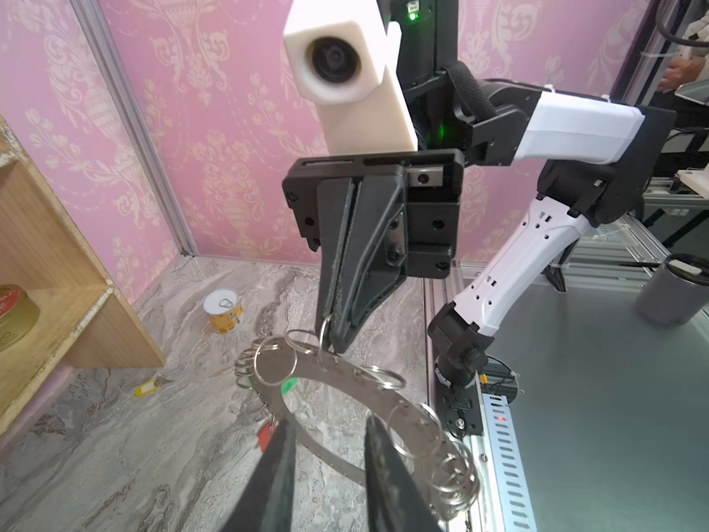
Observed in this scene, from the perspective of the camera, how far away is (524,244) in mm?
439

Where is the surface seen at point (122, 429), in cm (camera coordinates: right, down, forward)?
(-41.6, 27.3, 50.3)

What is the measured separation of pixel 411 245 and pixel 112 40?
81.8cm

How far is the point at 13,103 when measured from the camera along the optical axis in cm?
46.2

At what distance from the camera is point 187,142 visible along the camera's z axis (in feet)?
2.337

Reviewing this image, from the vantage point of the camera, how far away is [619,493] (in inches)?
17.66

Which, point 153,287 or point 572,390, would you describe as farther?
point 153,287

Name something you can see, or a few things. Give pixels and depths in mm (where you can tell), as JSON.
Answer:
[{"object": "marble tabletop", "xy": [165, 442], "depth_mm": 488}, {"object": "wooden shelf", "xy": [45, 257], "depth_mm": 413}, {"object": "keyring", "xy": [363, 389]}, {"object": "red tag", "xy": [265, 435]}, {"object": "green tag", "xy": [289, 385]}, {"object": "yellow-tagged key", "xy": [147, 389], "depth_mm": 556}]

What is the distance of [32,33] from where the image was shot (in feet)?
1.561

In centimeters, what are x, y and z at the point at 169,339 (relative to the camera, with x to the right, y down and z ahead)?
(-42.1, 15.6, 64.3)

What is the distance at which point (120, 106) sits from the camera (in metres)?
0.646

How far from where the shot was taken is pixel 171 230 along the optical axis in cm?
85.2

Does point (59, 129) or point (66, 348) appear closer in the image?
point (66, 348)

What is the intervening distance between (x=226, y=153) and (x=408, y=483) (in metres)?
0.794

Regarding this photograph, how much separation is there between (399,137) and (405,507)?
0.150 meters

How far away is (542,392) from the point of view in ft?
1.819

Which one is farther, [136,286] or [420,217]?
[136,286]

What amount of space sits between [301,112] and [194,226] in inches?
19.11
